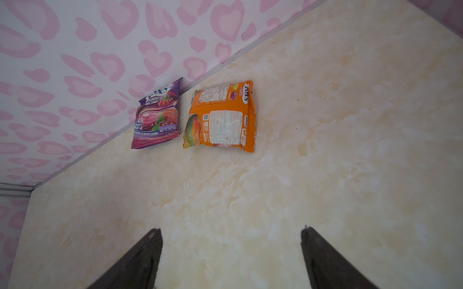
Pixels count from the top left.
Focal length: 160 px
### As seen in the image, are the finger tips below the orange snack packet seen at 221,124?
Yes.

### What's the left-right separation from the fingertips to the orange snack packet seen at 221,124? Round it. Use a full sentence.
The lateral offset of the orange snack packet seen at 221,124 from the gripper fingertips is 2 centimetres left.

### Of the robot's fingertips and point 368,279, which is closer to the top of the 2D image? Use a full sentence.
The robot's fingertips are nearer the top of the 2D image than point 368,279.

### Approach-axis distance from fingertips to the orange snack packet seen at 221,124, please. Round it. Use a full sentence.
For the fingertips to be even with the orange snack packet seen at 221,124, the arm must advance 21 centimetres.

